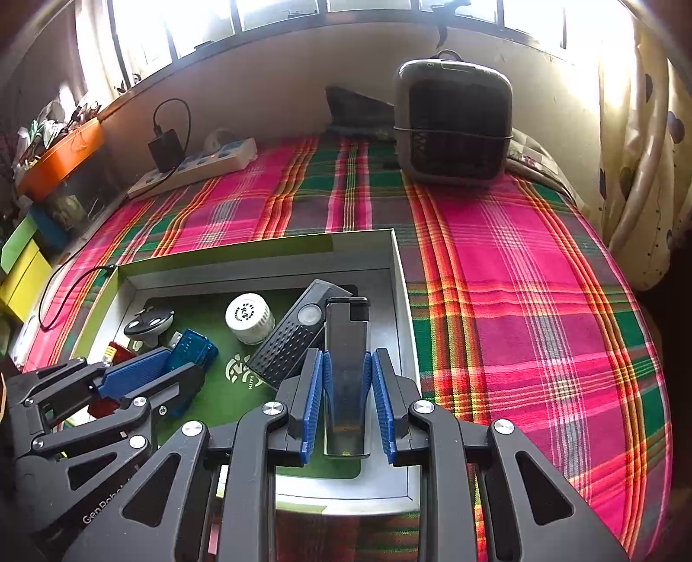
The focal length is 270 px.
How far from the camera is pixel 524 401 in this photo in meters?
0.11

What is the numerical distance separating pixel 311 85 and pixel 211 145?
18.4 cm

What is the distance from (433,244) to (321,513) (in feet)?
0.61

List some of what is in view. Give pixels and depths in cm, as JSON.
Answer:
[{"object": "dark lighter", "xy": [347, 372], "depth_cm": 11.5}]

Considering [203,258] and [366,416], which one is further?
[203,258]

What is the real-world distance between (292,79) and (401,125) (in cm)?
24.1

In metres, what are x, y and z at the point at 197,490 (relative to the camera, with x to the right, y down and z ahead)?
(-0.037, 0.051, 0.046)

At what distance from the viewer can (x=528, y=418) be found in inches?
4.22

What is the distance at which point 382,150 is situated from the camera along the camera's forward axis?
31.9 centimetres

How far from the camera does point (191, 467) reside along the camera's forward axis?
4.9cm

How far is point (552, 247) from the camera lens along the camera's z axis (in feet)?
0.60

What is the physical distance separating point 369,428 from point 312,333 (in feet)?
0.18

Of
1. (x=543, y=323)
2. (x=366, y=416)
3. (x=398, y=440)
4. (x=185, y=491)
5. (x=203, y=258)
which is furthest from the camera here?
(x=203, y=258)

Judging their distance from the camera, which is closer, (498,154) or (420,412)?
(420,412)

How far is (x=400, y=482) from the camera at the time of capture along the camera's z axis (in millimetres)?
100

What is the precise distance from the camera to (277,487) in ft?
0.34

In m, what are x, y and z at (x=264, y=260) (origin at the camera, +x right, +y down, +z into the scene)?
(-0.054, -0.020, 0.172)

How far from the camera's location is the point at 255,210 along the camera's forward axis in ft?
0.83
